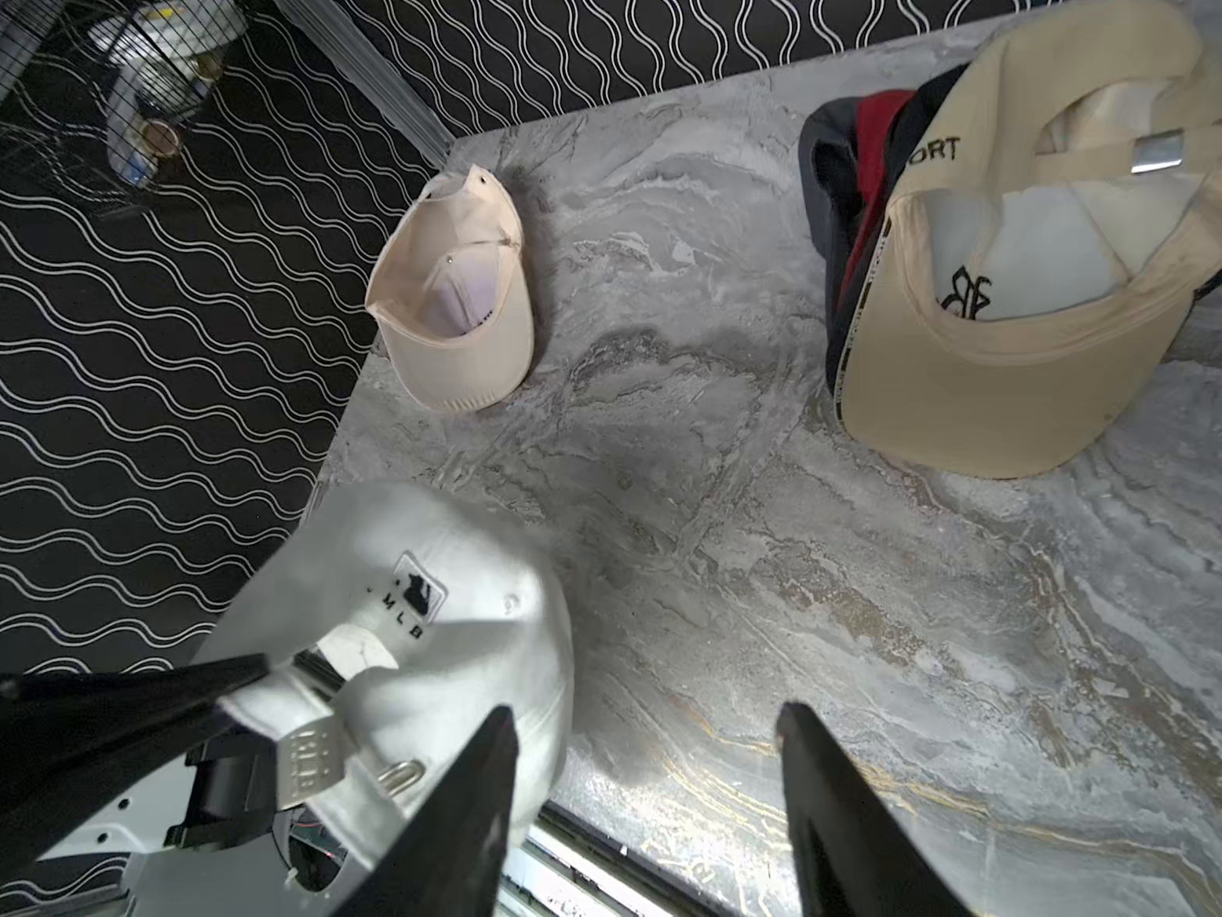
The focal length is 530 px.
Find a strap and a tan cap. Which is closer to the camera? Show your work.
Strap: at (1201, 149), depth ≈ 28.5 cm
Tan cap: at (448, 294), depth ≈ 70.1 cm
Comparison: 28.5 < 70.1
Closer to the camera: strap
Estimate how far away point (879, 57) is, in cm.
54.3
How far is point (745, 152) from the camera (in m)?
0.58
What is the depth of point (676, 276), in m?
0.56
